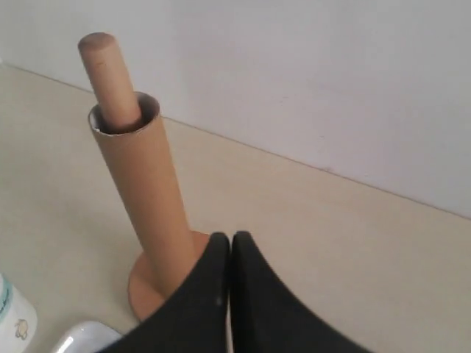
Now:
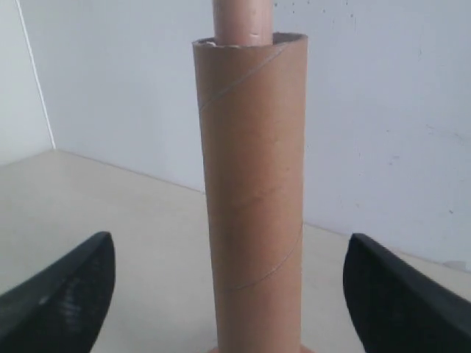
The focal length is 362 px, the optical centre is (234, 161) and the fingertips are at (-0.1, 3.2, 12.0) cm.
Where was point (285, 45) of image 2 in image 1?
[141, 130]
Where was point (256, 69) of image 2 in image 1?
[125, 145]
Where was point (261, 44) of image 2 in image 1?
[128, 122]
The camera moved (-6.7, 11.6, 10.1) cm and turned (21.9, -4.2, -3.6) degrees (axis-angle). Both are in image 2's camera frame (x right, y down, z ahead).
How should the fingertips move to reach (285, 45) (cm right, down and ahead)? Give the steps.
Same point in image 1: (141, 130)
Lens distortion: small
Without the rotation = (141, 130) rotated by (-21.9, 4.2, 3.6) degrees = (164, 266)
Disparity in y = 266 - 45 = 221 px
Pixels from centre = 266 - 161 = 105 px
Depth = (focal length * move down - pixels from centre * move ahead) / disparity = (362 * 11.6 - 105 * 10.1) / 221 = (4199.2 - 1060.5) / 221 = 3138.7 / 221 = 14.2 cm
Right of the camera = (x - centre x) * depth / focal length = (285 - 234) * 14.2 / 362 = 2.0 cm
Down from the camera = (y - centre y) * depth / focal length = (45 - 161) * 14.2 / 362 = -4.6 cm
Offset = (right, down, depth) - fingertips = (2.0, -4.6, 14.2) - (-0.1, 3.2, 12.0) = (2.1, -7.8, 2.2) cm
Between the fingers? no
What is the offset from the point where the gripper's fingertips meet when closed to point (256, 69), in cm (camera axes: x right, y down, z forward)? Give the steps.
Same point in image 1: (125, 145)
Lens distortion: small
Without the rotation = (125, 145) rotated by (-21.9, 4.2, 3.6) degrees = (145, 281)
Disparity in y = 281 - 69 = 212 px
Pixels from centre = 281 - 161 = 120 px
Depth = (focal length * move down - pixels from centre * move ahead) / disparity = (362 * 11.6 - 120 * 10.1) / 212 = (4199.2 - 1212) / 212 = 2987.2 / 212 = 14.1 cm
Right of the camera = (x - centre x) * depth / focal length = (256 - 234) * 14.1 / 362 = 0.9 cm
Down from the camera = (y - centre y) * depth / focal length = (69 - 161) * 14.1 / 362 = -3.6 cm
Offset = (right, down, depth) - fingertips = (0.9, -3.6, 14.1) - (-0.1, 3.2, 12.0) = (1.0, -6.8, 2.1) cm
Between the fingers? no
